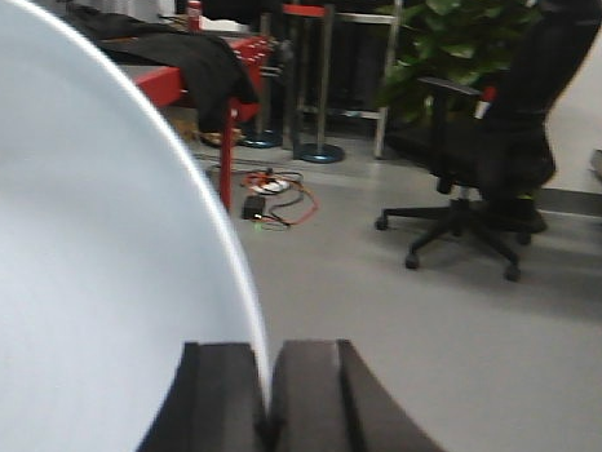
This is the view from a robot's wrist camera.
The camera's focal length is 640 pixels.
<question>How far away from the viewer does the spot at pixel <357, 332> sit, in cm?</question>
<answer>~192.6cm</answer>
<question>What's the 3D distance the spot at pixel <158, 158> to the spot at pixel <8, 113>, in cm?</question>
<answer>~4.8cm</answer>
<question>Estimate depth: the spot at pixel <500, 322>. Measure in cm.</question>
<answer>~209.0cm</answer>
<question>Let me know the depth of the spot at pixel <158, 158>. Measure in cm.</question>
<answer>~13.6cm</answer>
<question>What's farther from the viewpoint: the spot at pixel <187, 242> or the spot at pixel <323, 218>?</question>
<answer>the spot at pixel <323, 218></answer>
